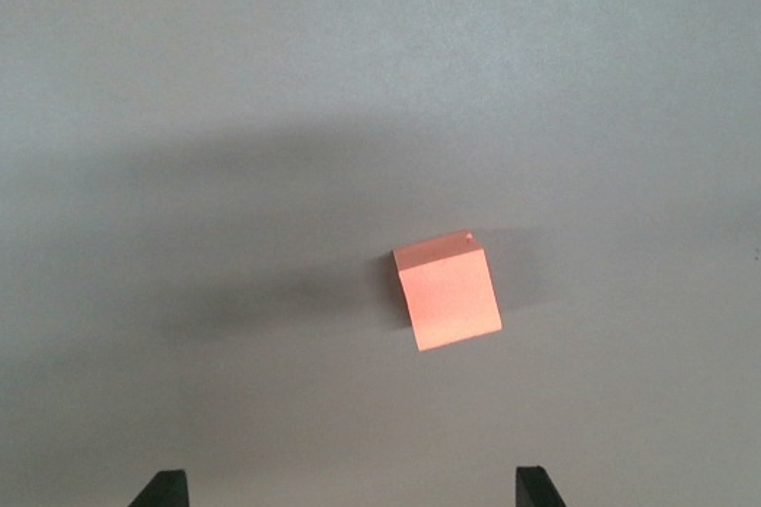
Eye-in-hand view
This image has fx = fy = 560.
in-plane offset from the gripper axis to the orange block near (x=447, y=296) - right: 5.1 cm, up: 2.1 cm
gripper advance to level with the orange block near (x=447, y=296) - 21.0 cm
